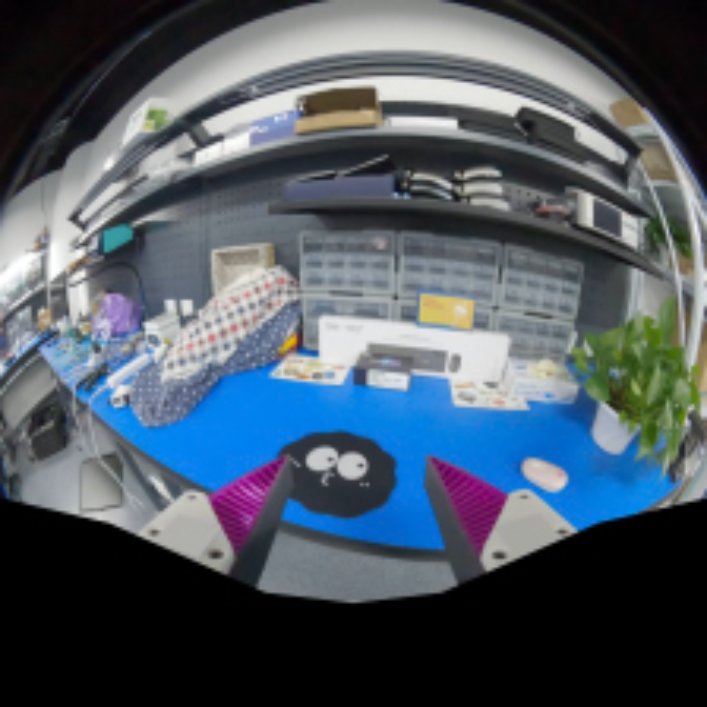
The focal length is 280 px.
small pale mouse visible	1
nearer to lens (point [389, 411] / point [484, 446])	Point [484, 446]
depth to point [134, 402]	54.6cm
